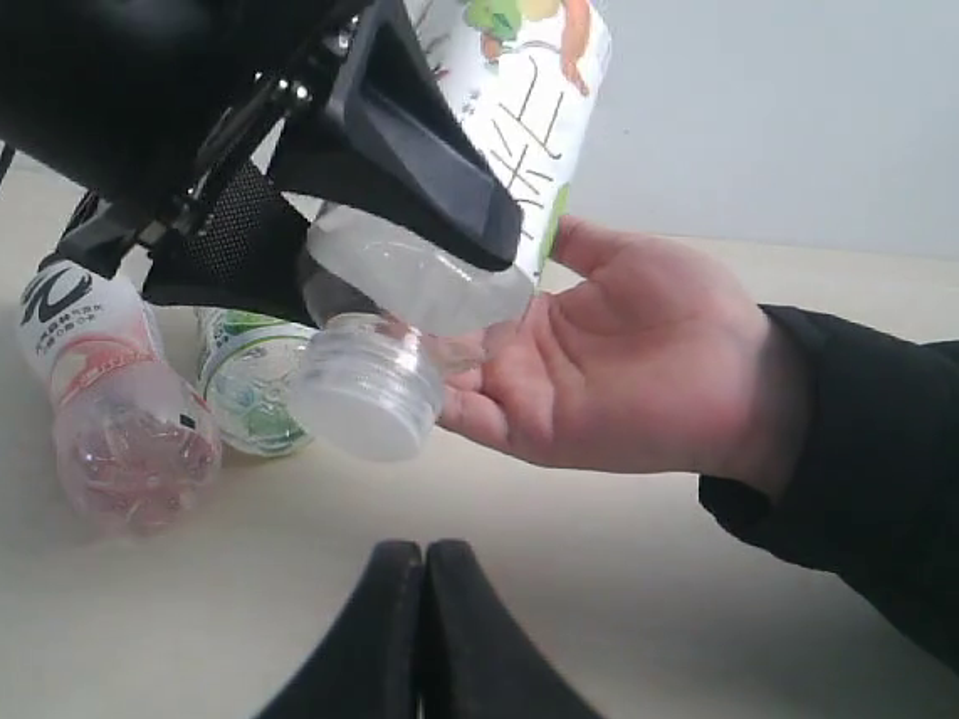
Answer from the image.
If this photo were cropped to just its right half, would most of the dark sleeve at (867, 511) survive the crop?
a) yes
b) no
a) yes

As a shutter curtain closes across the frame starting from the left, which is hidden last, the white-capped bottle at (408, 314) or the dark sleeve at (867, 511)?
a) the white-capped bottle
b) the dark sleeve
b) the dark sleeve

